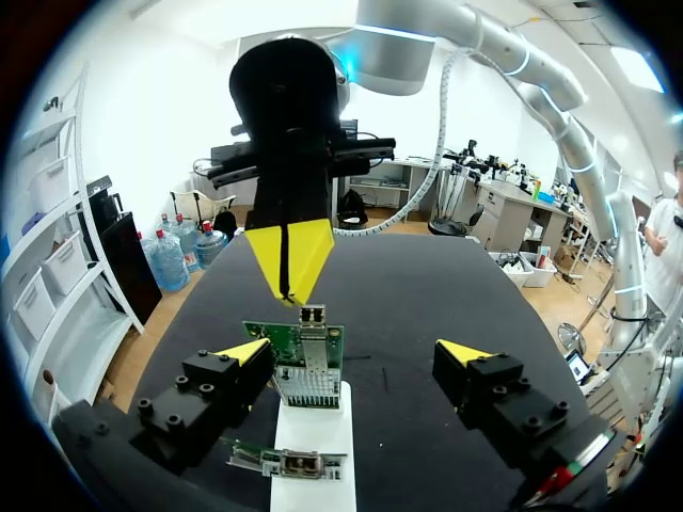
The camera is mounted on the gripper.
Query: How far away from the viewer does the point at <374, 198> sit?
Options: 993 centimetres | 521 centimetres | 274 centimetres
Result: 274 centimetres
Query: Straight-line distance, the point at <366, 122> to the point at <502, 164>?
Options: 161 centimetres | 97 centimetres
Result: 161 centimetres
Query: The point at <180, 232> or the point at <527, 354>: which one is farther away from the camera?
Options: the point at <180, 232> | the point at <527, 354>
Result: the point at <180, 232>
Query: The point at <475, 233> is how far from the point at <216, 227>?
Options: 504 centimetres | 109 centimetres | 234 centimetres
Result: 234 centimetres
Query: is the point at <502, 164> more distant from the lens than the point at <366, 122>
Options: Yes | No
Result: No
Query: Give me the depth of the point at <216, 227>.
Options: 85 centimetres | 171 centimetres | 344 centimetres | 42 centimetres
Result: 171 centimetres
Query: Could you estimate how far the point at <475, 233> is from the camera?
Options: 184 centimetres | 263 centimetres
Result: 184 centimetres
